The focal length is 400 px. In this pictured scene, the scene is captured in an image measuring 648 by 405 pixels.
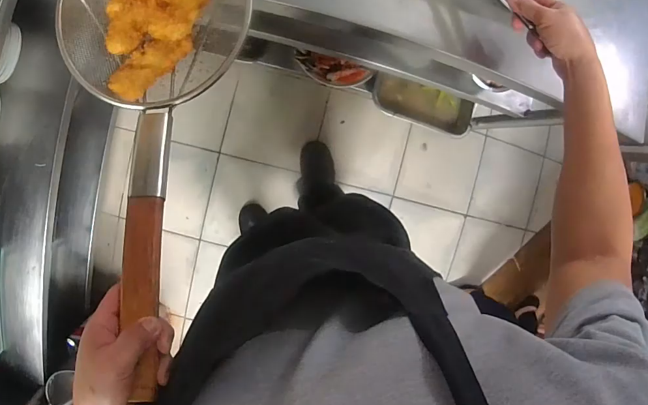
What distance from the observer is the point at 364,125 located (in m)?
1.324

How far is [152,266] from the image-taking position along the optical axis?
13.70 inches

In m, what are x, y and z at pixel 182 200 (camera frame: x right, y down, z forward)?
(-0.477, -0.003, 1.301)

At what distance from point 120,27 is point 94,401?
0.401m

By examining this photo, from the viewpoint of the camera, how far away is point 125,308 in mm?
321

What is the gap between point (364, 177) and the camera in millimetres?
1346

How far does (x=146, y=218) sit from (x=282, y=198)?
0.975 metres

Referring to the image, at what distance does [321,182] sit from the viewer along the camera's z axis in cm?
125.1

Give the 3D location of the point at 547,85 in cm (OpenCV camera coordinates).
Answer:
(32.7, -16.3, 49.9)

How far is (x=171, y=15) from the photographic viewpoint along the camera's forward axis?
398 mm

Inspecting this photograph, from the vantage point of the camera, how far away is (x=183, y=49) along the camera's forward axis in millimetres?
415

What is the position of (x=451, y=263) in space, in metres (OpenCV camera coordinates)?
(0.476, 0.231, 1.443)

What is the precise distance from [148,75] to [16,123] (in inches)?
23.63

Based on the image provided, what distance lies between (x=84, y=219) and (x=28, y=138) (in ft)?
1.201

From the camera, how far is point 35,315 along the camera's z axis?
2.598ft

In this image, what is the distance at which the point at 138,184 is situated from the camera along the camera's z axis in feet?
1.230
